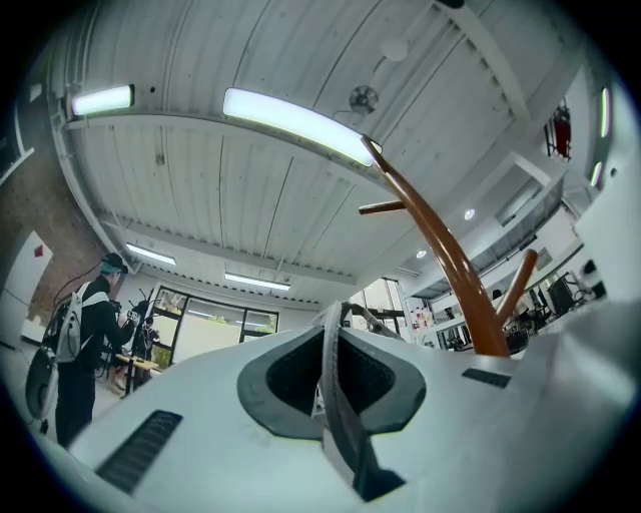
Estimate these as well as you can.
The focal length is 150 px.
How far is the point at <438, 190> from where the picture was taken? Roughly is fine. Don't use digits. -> one hundred fifty-one centimetres
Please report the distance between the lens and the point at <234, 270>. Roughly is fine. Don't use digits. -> two hundred eighty centimetres
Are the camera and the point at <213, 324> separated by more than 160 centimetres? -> yep
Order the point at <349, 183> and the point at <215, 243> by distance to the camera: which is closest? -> the point at <349, 183>
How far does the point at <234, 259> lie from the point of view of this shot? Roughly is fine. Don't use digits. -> two hundred twenty-two centimetres
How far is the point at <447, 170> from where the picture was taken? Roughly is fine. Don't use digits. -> one hundred twenty-nine centimetres
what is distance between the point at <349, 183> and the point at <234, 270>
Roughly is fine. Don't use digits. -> two hundred sixty-five centimetres
